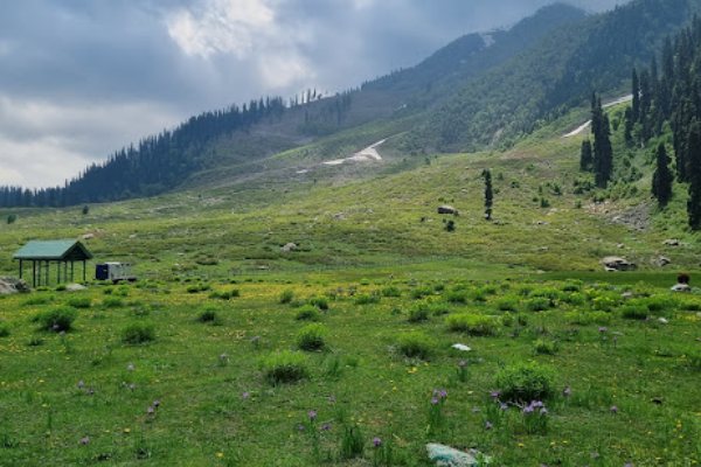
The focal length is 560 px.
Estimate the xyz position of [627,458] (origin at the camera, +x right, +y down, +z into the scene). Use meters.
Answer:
(5.58, 4.53, 11.31)

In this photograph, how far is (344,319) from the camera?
2997 centimetres

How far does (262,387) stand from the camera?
16594 millimetres

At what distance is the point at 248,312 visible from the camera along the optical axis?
109 feet

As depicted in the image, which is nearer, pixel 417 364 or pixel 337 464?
pixel 337 464

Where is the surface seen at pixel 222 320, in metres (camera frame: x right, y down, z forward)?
(-6.87, 4.67, 30.19)

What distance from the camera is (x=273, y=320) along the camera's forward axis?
30125 millimetres

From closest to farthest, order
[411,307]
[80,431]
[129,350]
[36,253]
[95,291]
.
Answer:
[80,431] < [129,350] < [411,307] < [95,291] < [36,253]

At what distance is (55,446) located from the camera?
12.3m

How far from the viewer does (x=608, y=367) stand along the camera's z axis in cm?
1880

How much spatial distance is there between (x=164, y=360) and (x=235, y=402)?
6.77 m

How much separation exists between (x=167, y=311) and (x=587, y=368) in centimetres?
2506

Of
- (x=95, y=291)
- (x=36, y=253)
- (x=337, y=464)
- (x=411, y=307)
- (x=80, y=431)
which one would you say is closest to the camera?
(x=337, y=464)

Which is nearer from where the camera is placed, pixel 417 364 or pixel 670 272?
pixel 417 364

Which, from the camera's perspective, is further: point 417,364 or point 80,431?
point 417,364

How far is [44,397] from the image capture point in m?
15.9

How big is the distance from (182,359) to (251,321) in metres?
8.96

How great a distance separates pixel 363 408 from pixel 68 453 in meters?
6.80

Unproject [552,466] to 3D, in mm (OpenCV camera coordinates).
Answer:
(3915, 4528, 10922)

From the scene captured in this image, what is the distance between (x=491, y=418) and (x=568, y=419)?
6.51ft

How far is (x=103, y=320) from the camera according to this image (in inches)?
1240

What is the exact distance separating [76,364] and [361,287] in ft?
101

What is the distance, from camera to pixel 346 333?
25.8 metres
